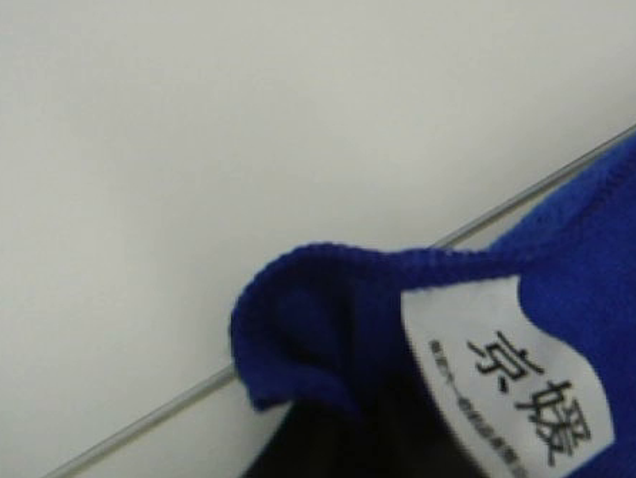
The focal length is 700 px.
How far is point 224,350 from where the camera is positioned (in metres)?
0.19

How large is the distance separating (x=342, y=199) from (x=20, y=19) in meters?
0.14

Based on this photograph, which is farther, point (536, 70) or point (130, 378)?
point (536, 70)

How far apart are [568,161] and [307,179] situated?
7.8 cm

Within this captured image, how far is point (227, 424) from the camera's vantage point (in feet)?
0.60

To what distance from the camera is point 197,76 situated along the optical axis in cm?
23.7

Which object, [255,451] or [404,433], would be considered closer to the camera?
[404,433]

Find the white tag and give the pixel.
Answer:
(512, 390)

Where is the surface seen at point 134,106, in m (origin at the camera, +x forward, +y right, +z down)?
(0.234, -0.060, -0.043)

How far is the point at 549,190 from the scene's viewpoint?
203mm

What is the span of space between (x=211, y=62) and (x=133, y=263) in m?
0.08

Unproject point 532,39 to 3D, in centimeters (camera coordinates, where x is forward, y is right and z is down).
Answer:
(23.1, 7.1, -6.6)

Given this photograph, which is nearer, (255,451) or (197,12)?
(255,451)

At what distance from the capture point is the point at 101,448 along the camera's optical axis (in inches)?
7.18

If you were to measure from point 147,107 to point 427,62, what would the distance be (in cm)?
9.3

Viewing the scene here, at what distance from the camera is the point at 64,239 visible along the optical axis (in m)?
0.21

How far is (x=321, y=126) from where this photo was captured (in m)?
0.22

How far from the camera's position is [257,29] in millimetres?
245

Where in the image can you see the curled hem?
(290, 287)
